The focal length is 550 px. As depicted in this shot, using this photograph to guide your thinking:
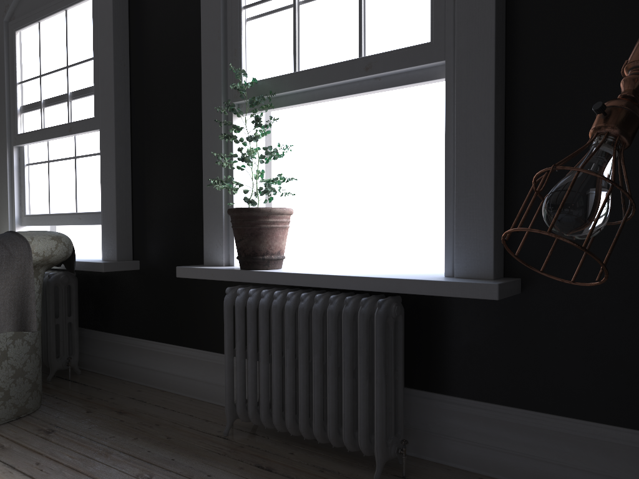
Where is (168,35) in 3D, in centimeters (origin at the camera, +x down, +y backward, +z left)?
(-149, -383, 105)

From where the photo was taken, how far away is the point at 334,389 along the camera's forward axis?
8.62 ft

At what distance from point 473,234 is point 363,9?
4.23 feet

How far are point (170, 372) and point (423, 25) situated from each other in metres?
2.78

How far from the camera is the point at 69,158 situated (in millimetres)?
4565

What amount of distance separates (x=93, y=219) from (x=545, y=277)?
339cm

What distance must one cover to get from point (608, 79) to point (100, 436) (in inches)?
120

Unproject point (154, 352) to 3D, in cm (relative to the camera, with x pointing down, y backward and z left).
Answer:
(74, -400, 119)

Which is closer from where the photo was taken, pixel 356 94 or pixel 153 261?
pixel 356 94

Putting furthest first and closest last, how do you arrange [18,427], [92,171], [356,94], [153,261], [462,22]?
[92,171] > [153,261] > [18,427] > [356,94] > [462,22]

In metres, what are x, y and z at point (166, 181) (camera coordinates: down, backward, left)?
(-0.49, -3.89, 1.07)

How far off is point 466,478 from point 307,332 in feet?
3.23

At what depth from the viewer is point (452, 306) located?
265 cm

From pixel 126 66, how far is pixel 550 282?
10.8ft

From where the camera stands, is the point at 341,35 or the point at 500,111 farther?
the point at 341,35

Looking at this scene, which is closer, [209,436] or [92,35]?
[209,436]

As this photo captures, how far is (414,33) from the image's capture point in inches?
104

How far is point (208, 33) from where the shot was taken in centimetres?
339

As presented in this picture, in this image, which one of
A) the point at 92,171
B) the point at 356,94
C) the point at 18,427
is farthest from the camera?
the point at 92,171

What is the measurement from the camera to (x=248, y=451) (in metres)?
2.83

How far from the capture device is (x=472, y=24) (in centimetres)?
241

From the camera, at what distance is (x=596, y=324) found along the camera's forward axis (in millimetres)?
2279

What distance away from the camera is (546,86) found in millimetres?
2368
